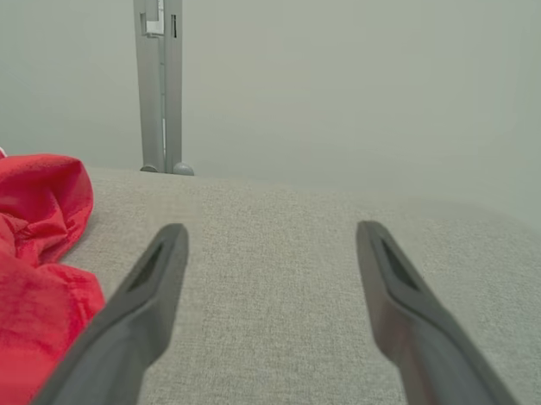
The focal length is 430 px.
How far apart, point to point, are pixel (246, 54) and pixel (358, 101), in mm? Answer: Approximately 179 mm.
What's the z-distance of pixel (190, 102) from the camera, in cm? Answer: Approximately 63.3 cm.
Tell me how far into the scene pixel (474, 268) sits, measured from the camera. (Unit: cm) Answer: Approximately 37.3 cm.
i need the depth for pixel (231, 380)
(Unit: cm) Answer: Approximately 23.8 cm.
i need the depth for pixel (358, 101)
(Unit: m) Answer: Approximately 0.636 m.
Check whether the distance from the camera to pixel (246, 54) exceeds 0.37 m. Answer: Yes.
